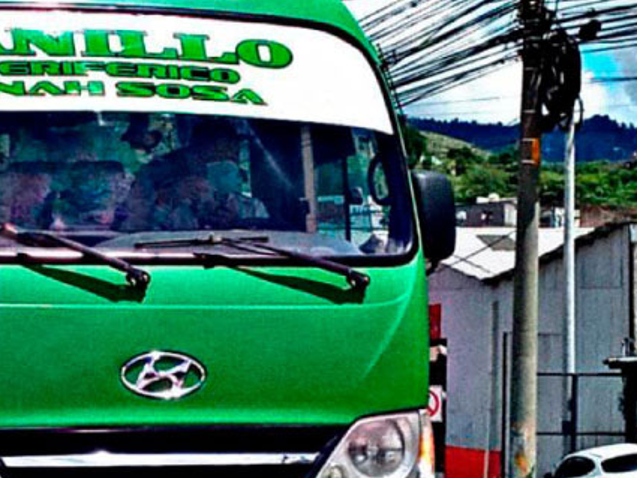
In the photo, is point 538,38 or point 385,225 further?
point 538,38

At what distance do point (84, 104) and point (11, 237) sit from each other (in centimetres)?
72

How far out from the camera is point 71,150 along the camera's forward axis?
34.5ft

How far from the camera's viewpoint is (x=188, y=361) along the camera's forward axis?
33.7 ft

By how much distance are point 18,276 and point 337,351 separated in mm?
1363

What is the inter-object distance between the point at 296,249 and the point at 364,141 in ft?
2.41

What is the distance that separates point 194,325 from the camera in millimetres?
10301

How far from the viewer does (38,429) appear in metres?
10.0

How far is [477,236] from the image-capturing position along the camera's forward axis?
61813 millimetres

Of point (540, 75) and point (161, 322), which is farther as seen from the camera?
point (540, 75)

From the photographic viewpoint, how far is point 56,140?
10.5 meters

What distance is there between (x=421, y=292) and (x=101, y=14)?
179cm

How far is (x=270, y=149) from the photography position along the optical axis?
1092 cm

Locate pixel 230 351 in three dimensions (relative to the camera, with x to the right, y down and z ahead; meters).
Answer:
(-0.35, 0.45, 10.33)

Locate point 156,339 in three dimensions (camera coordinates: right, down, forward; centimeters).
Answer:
(-64, 40, 1023)

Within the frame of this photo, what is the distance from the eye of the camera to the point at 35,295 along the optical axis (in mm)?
10117

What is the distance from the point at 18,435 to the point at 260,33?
7.19 ft

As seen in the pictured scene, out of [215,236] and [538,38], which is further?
[538,38]

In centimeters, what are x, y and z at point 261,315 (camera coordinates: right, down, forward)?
(-23, 31, 1043)

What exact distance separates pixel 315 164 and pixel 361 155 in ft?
0.75

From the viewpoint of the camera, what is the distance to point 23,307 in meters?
10.1
